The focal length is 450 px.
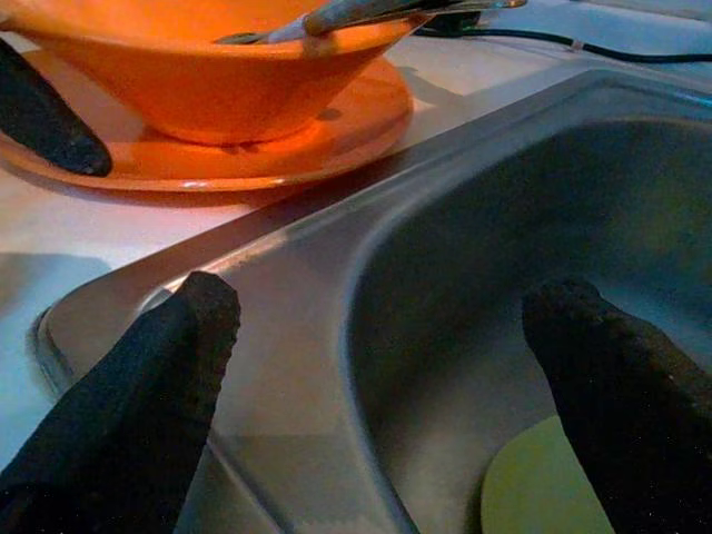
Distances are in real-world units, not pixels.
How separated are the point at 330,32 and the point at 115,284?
10.9 centimetres

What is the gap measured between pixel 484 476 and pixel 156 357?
0.847 ft

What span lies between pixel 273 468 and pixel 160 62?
0.417 ft

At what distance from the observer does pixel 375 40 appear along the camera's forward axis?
16.1 cm

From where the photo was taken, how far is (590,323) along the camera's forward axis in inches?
3.18

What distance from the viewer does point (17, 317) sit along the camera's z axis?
135mm

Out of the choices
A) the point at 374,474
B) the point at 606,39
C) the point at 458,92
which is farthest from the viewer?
the point at 606,39

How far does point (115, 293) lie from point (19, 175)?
4.13 inches

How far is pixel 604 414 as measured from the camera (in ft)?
0.250

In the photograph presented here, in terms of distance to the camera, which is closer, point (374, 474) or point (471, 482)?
point (374, 474)

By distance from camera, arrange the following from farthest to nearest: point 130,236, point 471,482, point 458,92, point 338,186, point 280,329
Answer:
point 458,92, point 471,482, point 338,186, point 130,236, point 280,329

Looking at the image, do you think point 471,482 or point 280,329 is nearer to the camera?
point 280,329

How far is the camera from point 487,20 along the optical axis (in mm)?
444

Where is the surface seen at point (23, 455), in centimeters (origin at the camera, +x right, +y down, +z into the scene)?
(-4.1, 2.4, 5.6)

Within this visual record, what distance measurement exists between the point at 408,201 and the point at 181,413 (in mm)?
146

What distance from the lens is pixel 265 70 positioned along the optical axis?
152 millimetres

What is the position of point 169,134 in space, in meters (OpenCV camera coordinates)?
(-0.085, -0.061, 0.205)

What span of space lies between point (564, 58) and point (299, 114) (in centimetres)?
30.3

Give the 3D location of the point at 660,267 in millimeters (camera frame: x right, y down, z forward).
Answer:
(235, 2, 338)

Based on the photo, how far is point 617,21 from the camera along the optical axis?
383 mm

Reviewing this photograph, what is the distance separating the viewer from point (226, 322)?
0.290 feet

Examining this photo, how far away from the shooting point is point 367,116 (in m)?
0.251

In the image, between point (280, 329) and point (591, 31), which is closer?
point (280, 329)
